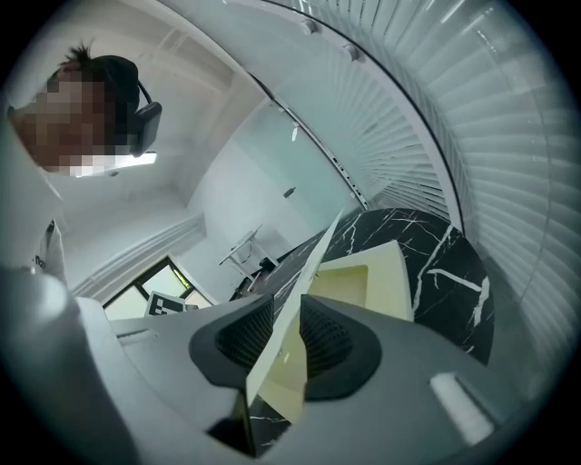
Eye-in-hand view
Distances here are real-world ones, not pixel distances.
est. distance the spot at pixel (388, 136) to the spot at pixel (329, 185) - 6 ft
depth of the spot at pixel (247, 231) - 9 ft
depth reading for the spot at pixel (300, 242) - 9 ft
direct distance the spot at pixel (247, 231)–the spot at pixel (235, 205) - 2 ft
the spot at pixel (235, 205) depth from viewpoint - 9 ft
the spot at pixel (343, 279) depth (from camera) - 1 ft
farther from camera (the spot at pixel (329, 185) vs the spot at pixel (405, 259)) - The spot at pixel (329, 185)
estimated depth of the spot at pixel (388, 136) - 1 ft
